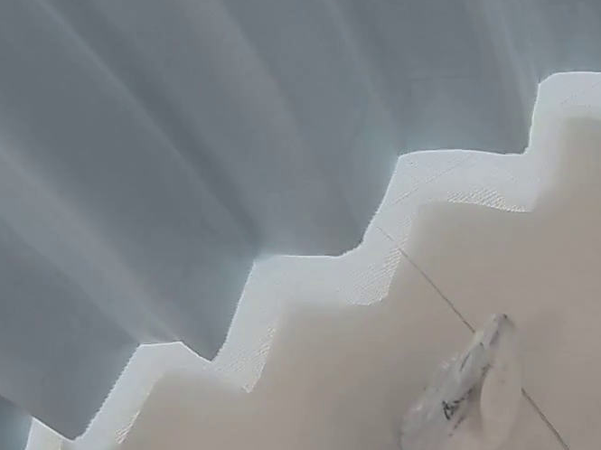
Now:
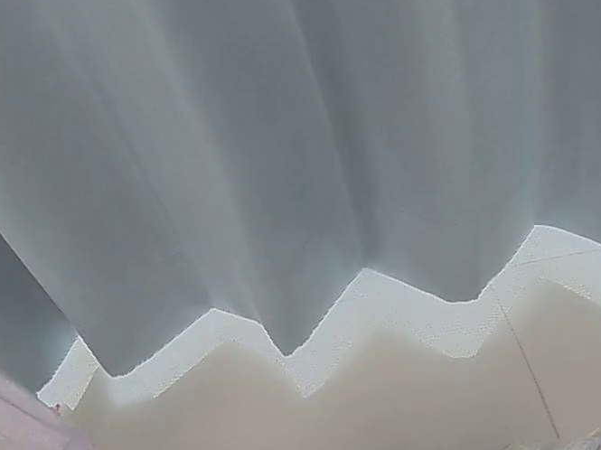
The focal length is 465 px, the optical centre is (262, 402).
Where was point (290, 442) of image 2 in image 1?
[242, 439]
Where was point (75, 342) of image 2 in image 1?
[31, 422]
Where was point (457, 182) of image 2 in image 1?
[296, 148]
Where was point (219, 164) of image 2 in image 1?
[78, 217]
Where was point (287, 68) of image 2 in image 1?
[112, 109]
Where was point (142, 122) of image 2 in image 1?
[6, 206]
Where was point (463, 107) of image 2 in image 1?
[269, 81]
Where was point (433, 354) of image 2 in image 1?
[345, 311]
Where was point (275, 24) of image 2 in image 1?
[86, 76]
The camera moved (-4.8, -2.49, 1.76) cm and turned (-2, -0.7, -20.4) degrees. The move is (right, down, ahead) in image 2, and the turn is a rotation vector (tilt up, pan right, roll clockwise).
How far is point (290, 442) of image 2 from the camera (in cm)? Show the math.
In image 1: (242, 439)
Lens distortion: small
Corrected for the turn = (242, 439) rotated by (2, 0.7, 20.4) degrees = (239, 415)
Parallax in x = 239 − 290 = -51 px
Pixels from centre = 239 − 262 = -23 px
Depth = (focal length × move right − pixels from centre × move ahead) ÷ parallax = (465 × (-4.8) − (-23) × 1.76) ÷ (-51) = (-2232 − (-40.48)) ÷ (-51) = -2191.52 ÷ (-51) = 43.0 cm
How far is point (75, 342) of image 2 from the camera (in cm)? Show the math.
In image 1: (31, 422)
Lens distortion: too large to triangulate
Depth by eye ≈ 62.2 cm
